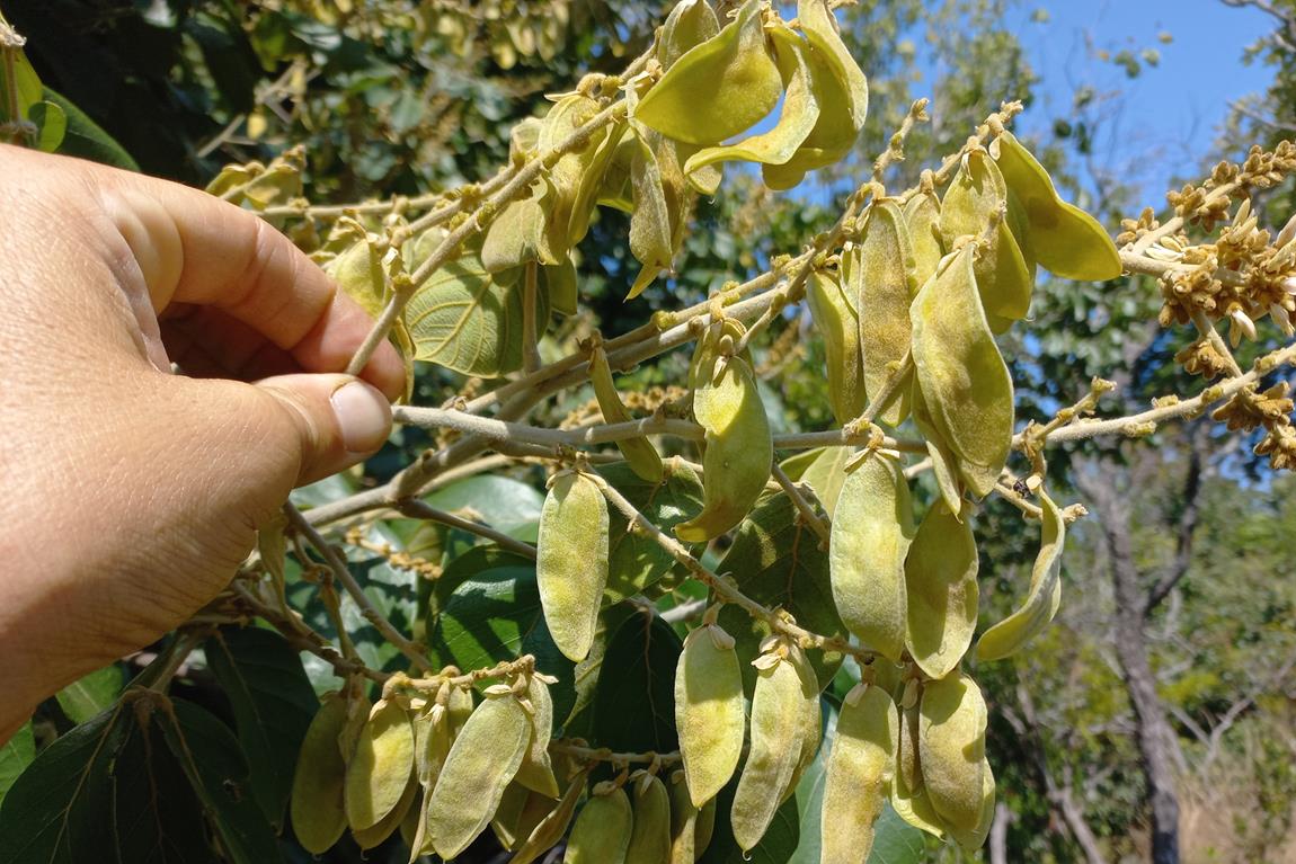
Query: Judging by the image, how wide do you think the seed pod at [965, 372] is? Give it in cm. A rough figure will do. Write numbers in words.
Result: Two centimetres.
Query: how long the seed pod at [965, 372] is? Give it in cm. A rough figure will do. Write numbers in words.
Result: Five centimetres.
